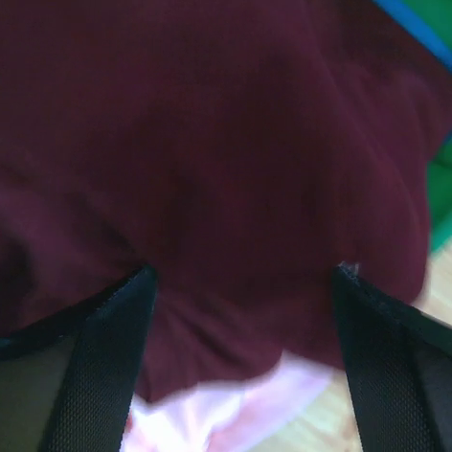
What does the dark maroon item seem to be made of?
It seems to be made of soft fabric.

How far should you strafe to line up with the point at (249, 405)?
Right by 0.3 centimetres

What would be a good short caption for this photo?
Dark maroon cloth near a gripper

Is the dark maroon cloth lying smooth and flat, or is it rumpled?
It is rumpled, with loose folds and creases.

